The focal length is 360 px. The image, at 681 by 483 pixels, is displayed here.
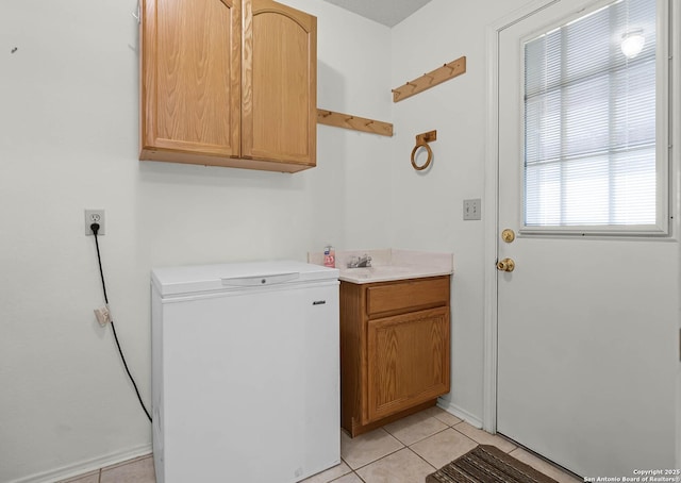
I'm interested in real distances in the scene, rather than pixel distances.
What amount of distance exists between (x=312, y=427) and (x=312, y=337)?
41 cm

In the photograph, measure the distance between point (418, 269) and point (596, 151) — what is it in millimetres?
1118

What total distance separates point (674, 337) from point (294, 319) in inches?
57.8

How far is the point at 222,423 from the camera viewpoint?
141 cm

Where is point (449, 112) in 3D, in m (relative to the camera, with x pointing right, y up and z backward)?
(0.67, 0.79, -2.20)

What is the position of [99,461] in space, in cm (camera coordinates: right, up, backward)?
(-114, -104, -170)

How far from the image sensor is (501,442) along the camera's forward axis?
6.22ft

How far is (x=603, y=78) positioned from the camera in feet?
5.05

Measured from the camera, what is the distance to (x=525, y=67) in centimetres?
182

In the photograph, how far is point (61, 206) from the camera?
1614mm

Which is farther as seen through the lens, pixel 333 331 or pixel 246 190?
pixel 246 190

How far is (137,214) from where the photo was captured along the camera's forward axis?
5.83 feet

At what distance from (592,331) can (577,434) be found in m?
0.48

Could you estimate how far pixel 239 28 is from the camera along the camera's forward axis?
66.2 inches

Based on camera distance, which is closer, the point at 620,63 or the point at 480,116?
the point at 620,63

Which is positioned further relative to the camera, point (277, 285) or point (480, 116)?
point (480, 116)

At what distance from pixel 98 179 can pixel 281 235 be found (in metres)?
0.96

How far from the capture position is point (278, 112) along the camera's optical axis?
5.92ft

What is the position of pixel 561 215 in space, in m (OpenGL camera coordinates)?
(1.04, 0.12, -1.69)

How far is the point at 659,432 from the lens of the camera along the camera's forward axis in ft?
4.55

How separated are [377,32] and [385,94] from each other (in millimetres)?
433
